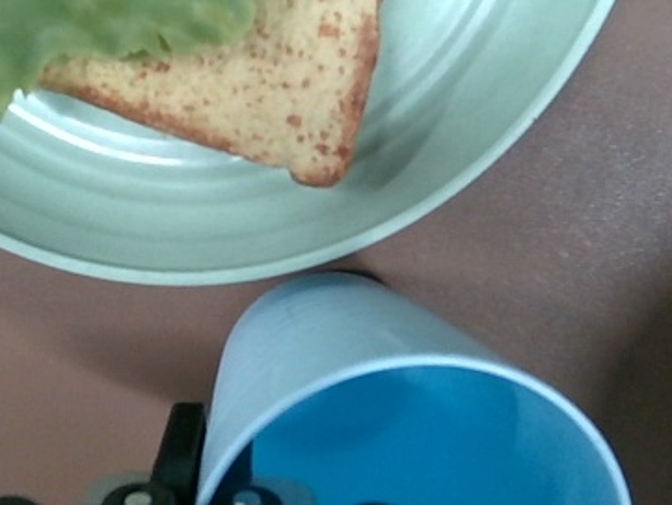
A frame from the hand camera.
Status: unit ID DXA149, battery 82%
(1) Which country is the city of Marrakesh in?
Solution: Marrakesh is in Morocco.
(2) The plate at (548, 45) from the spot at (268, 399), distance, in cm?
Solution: 9.8 cm
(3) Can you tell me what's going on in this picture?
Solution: A robot's gripper is at the rim of a blue cup on a brown surface, next to a pale green plate with a piece of toast-like bread and something leafy and green on it.
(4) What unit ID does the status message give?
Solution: DXA149
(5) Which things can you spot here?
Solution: I can see a plate, a piece of bread, some leafy green food, a cup and part of a dark gripper.
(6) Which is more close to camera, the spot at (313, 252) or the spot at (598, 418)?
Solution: the spot at (313, 252)
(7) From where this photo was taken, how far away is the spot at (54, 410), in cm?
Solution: 20.4 cm
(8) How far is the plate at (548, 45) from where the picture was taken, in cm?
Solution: 16.0 cm
